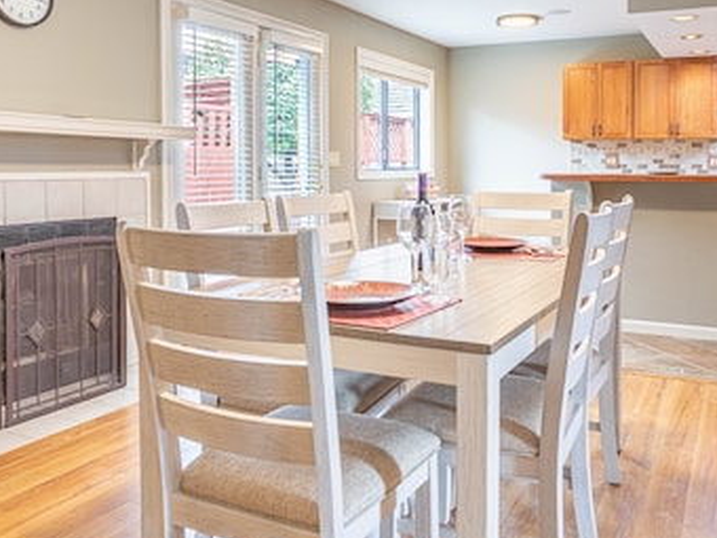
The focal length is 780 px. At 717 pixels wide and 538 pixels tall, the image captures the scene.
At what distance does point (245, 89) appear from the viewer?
464 cm

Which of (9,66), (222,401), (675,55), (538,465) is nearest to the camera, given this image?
(538,465)

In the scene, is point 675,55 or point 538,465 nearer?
point 538,465

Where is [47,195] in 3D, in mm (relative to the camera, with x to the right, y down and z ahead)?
(-1343, -317, 3405)

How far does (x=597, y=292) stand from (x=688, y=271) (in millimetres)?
3466

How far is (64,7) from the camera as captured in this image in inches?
139

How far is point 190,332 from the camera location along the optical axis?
133 cm

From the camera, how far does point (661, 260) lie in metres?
5.02

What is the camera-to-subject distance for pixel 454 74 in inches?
299

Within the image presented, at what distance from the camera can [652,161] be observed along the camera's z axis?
711 cm

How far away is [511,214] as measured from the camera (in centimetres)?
646

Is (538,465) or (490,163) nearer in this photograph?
(538,465)

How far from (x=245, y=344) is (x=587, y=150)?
6.21 metres

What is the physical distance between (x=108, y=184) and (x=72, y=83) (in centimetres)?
47

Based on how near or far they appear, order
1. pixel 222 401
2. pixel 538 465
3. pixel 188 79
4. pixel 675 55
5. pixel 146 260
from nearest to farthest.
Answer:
pixel 146 260
pixel 538 465
pixel 222 401
pixel 188 79
pixel 675 55

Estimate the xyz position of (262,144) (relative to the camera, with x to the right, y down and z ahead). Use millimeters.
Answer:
(-579, -749, 4769)

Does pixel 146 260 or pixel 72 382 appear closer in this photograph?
pixel 146 260

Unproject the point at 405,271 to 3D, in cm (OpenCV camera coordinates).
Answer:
(14, 1, 234)

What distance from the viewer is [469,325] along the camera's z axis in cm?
155

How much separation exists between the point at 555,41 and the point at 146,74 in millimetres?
4392

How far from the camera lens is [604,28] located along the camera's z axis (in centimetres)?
661

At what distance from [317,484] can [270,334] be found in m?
0.27

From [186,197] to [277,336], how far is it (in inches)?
123
